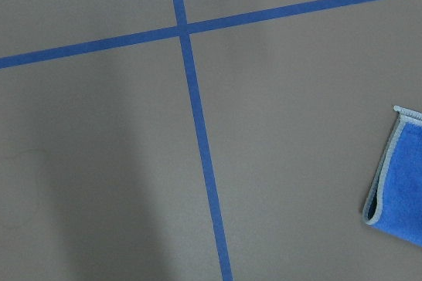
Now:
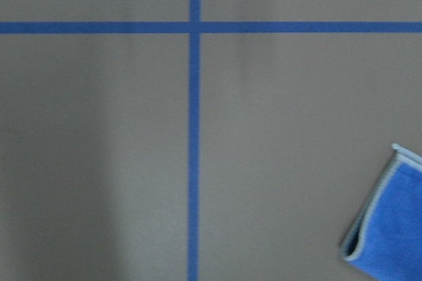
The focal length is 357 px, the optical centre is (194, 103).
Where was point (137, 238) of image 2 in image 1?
[164, 233]
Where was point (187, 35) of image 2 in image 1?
[177, 38]
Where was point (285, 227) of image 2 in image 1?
[303, 202]
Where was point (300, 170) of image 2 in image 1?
[307, 146]
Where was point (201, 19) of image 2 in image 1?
[188, 21]
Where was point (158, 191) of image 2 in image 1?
[177, 186]
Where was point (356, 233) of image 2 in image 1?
[374, 197]
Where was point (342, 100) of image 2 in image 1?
[336, 73]
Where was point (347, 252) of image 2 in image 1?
[368, 217]
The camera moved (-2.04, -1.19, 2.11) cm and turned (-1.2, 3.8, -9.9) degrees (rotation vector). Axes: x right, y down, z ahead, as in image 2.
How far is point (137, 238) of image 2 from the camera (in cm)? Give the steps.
Match in image 1: (164, 233)
Lens distortion: small
Without the rotation = (164, 233) rotated by (1.2, -3.8, 9.9) degrees = (119, 217)
Shift in y = 217 - 238 = -21 px
Pixels from centre = 217 - 103 = 114 px
Depth = (focal length * move down - pixels from centre * move ahead) / shift = (357 * (-1.19) - 114 * 2.11) / (-21) = (-424.83 - 240.54) / (-21) = -665.37 / (-21) = 31.7 cm
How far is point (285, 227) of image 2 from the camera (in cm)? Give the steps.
Match in image 1: (303, 202)
Lens distortion: small
Without the rotation = (303, 202) rotated by (1.2, -3.8, 9.9) degrees = (260, 207)
Shift in x = 260 - 285 = -25 px
Pixels from centre = 260 - 194 = 66 px
Depth = (focal length * move right - pixels from centre * move ahead) / shift = (357 * (-2.04) - 66 * 2.11) / (-25) = (-728.28 - 139.26) / (-25) = -867.54 / (-25) = 34.7 cm
